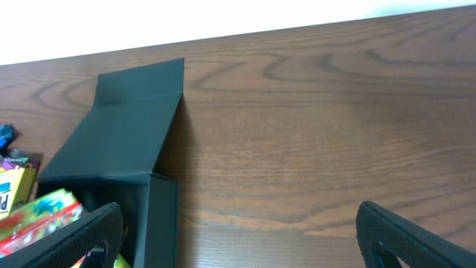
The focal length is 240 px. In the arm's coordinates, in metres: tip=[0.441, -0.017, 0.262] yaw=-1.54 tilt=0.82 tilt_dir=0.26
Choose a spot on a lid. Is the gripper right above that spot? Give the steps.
Lid: at (111, 147)
Spot straight below the gripper: (282, 224)
Error right in the picture ≈ -0.253 m
Error up in the picture ≈ 0.111 m
Picture right, in the arm's axes = (cos(yaw), sin(yaw)) = (cos(-1.54), sin(-1.54)) = (0.031, -1.000)
Picture up, in the arm's axes = (-sin(yaw), cos(yaw)) = (1.000, 0.031)
Move = error right * picture right + error up * picture up = -0.253 * (0.031, -1.000) + 0.111 * (1.000, 0.031) = (0.103, 0.256) m
Target = tip + move = (0.441, -0.017) + (0.103, 0.256) = (0.544, 0.239) m
Distance to move = sqrt(0.103^2 + 0.256^2) = 0.276 m
Lined up (within 0.02 m)? 0.276 >= 0.02, so no
